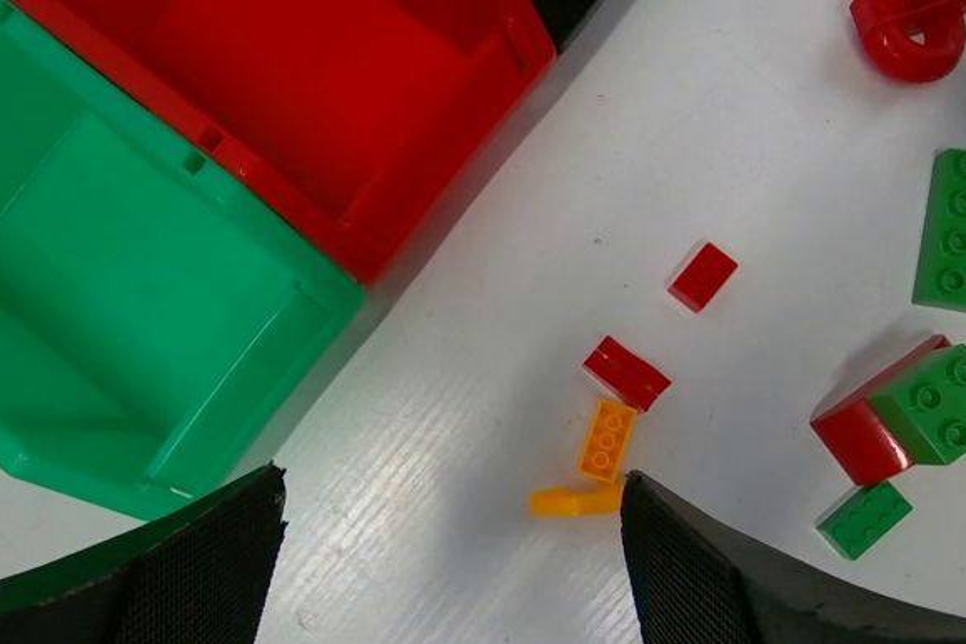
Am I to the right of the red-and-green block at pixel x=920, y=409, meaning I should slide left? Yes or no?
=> No
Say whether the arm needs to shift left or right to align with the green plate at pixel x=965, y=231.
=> Right
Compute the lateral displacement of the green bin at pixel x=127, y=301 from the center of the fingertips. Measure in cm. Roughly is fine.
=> 15 cm to the left
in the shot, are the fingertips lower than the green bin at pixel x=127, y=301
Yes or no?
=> Yes
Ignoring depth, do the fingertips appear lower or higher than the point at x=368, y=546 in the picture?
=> Higher
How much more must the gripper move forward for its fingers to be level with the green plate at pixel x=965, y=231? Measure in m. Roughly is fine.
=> 0.14 m
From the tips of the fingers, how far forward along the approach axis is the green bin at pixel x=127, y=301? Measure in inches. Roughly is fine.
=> 5 in
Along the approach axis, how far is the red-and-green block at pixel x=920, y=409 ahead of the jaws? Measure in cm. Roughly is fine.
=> 6 cm
